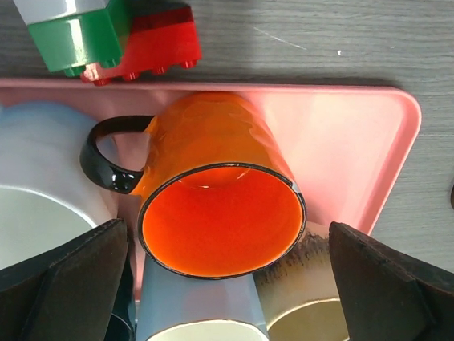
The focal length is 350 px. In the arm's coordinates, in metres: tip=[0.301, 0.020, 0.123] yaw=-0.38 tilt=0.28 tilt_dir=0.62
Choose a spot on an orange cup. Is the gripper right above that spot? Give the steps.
Orange cup: pixel (221, 214)
Where the gripper would land: (203, 115)
Error right in the image ≈ 0.006 m
Error up in the image ≈ -0.057 m
Image right, in the arm's axes = (cos(yaw), sin(yaw)) = (cos(-0.38), sin(-0.38)) = (0.929, -0.371)
Image up, in the arm's axes = (-sin(yaw), cos(yaw)) = (0.371, 0.929)
Move = error right × image right + error up × image up = 0.006 × (0.929, -0.371) + (-0.057) × (0.371, 0.929) = (-0.016, -0.055) m
Target = tip + move = (0.301, 0.020) + (-0.016, -0.055) = (0.285, -0.035) m
Distance to move = √((-0.016)² + (-0.055)²) = 0.057 m
Lined up (within 0.02 m)? 0.057 ≥ 0.02, so no
